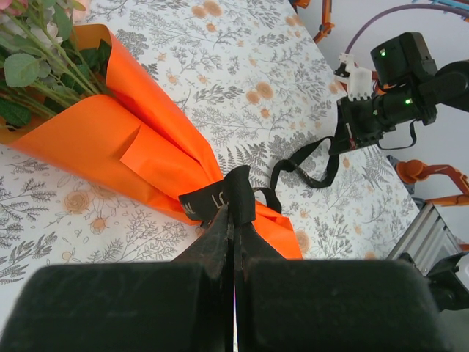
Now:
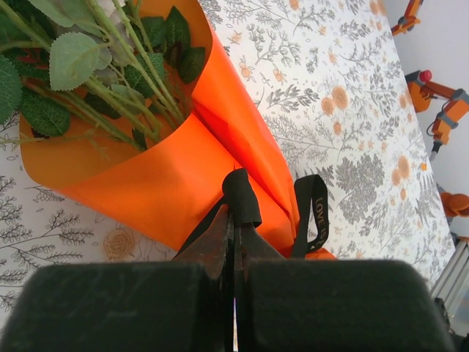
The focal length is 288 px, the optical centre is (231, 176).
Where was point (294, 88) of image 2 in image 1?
[218, 87]
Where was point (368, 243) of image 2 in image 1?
[313, 203]
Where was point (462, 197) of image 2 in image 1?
[416, 162]
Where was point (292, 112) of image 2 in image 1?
[218, 104]
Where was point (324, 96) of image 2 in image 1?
[248, 90]
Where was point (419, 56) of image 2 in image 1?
[342, 52]
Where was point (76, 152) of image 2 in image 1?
hidden
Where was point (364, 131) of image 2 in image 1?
[294, 114]
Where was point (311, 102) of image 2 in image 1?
[235, 95]
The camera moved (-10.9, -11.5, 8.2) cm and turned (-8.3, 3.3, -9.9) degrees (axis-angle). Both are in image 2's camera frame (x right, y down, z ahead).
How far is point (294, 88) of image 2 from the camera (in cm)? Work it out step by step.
Same point in image 1: (218, 87)
Lens distortion: small
With the camera's turn undone = (218, 87) rotated by (8.3, -3.3, 9.9) degrees = (220, 36)
Parallax in x = 220 − 294 = -74 px
Pixels from centre = 220 − 231 = -11 px
Depth = (focal length × move right − pixels from centre × move ahead) / parallax = (288 × (-10.9) − (-11) × 8.2) / (-74) = (-3139.2 − (-90.2)) / (-74) = -3049 / (-74) = 41.2 cm
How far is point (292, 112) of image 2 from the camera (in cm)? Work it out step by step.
Same point in image 1: (218, 104)
Lens distortion: small
With the camera's turn undone = (218, 104) rotated by (8.3, -3.3, 9.9) degrees = (217, 55)
Parallax in x = 217 − 292 = -75 px
Pixels from centre = 217 − 231 = -14 px
Depth = (focal length × move right − pixels from centre × move ahead) / parallax = (288 × (-10.9) − (-14) × 8.2) / (-75) = (-3139.2 − (-114.8)) / (-75) = -3024.4 / (-75) = 40.3 cm
